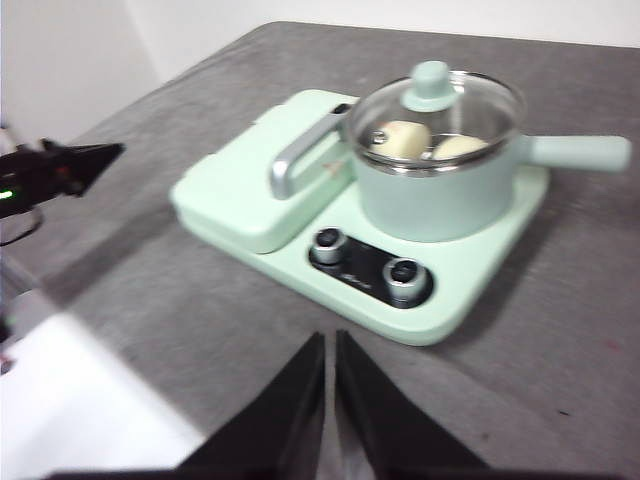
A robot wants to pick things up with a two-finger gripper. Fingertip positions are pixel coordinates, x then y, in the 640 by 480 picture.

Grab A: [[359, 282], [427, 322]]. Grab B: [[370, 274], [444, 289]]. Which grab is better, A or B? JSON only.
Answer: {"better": "B", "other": "slips"}

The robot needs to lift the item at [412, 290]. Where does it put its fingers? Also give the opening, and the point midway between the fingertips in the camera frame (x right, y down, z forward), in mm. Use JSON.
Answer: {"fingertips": [[374, 286], [439, 279]], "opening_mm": 55, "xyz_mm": [68, 38, 389]}

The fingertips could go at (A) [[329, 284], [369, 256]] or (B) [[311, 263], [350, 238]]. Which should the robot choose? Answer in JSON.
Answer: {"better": "B", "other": "misses"}

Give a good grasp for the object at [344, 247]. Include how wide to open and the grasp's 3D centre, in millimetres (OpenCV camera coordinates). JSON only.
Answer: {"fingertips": [[311, 266], [349, 234]], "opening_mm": 51, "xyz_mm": [3, 11, 435]}

